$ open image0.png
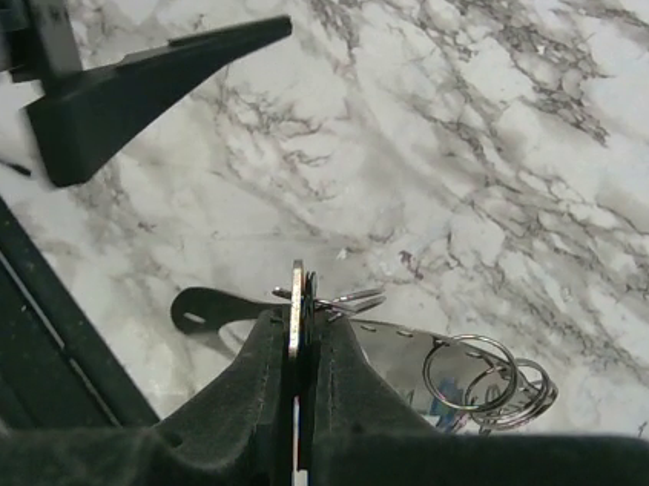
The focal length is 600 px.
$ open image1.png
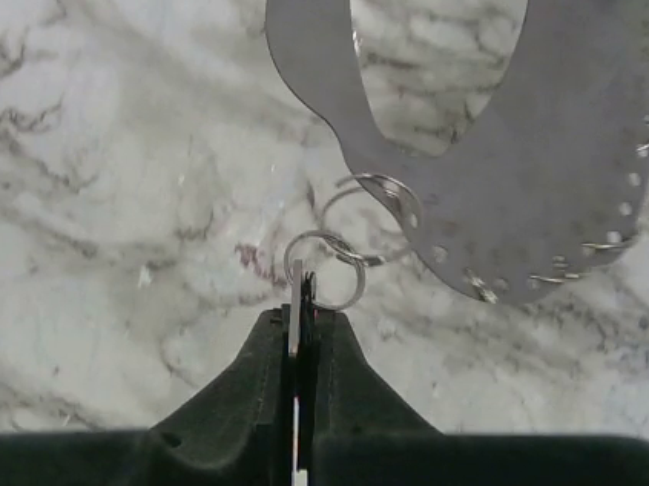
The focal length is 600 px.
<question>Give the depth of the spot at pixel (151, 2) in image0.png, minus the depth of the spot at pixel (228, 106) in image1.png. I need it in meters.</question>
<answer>0.286 m.</answer>
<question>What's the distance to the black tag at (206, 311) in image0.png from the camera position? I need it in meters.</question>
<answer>About 0.442 m.</answer>
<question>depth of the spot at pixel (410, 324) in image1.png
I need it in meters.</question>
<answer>About 0.231 m.</answer>
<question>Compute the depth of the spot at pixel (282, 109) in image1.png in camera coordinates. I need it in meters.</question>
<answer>About 0.226 m.</answer>
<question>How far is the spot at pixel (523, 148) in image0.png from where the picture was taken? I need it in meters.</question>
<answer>About 0.447 m.</answer>
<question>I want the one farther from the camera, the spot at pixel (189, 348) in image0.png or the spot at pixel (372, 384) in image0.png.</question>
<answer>The spot at pixel (189, 348) in image0.png.</answer>
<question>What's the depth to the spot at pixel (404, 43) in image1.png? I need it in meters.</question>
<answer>About 0.213 m.</answer>
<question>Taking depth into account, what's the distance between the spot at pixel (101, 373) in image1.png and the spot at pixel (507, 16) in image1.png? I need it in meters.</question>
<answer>About 0.217 m.</answer>
